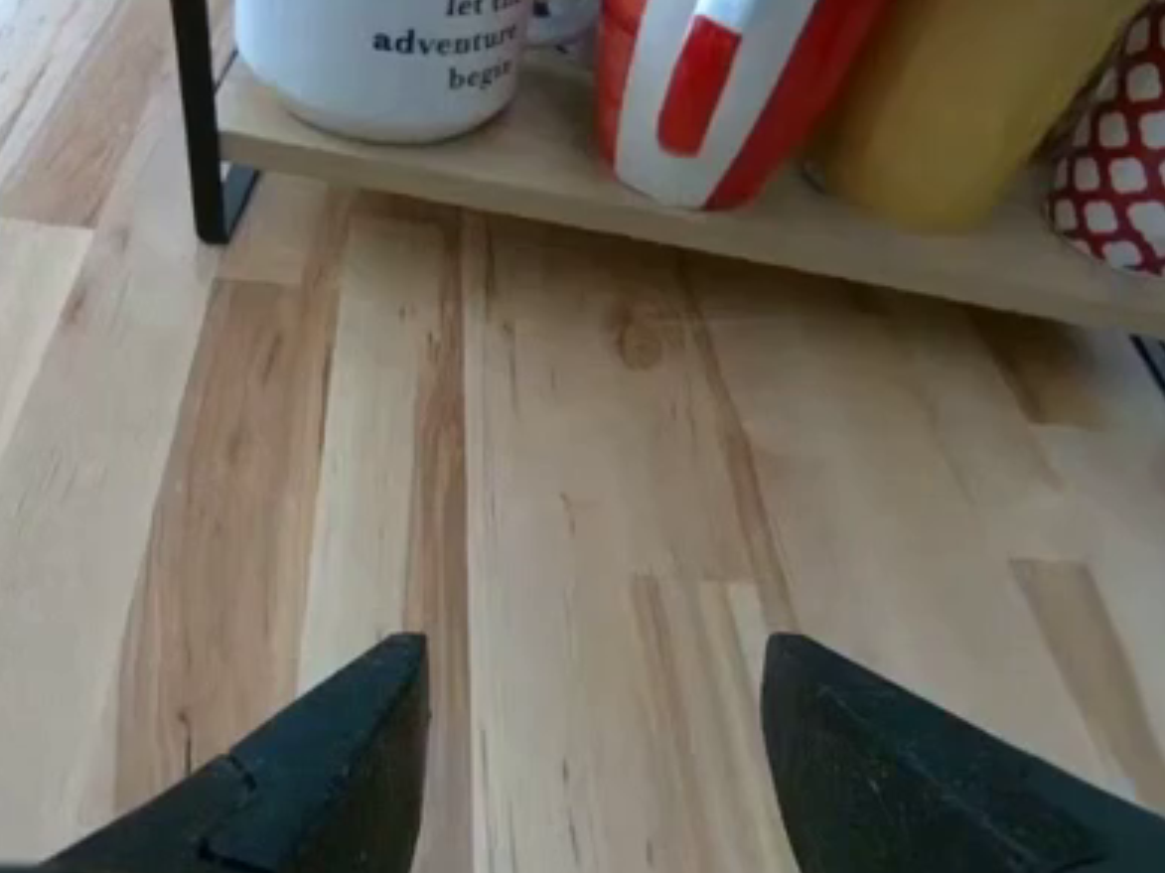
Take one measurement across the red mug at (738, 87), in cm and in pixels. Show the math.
Real size ≈ 7.8 cm
Edges: (597, 87), (835, 87)
Apparent size = 835 - 597 = 238 px
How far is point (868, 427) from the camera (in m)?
0.35
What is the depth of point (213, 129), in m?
0.32
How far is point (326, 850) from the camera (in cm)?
6.5
